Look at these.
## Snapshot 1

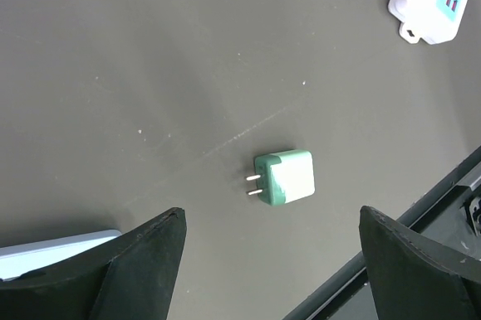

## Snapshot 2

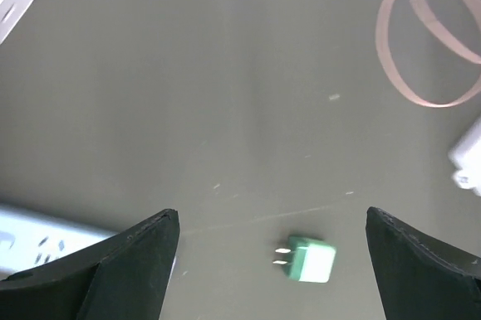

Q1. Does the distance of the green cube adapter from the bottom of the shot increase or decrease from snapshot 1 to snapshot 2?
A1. decrease

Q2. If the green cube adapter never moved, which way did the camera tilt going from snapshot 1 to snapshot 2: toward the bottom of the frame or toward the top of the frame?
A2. toward the top of the frame

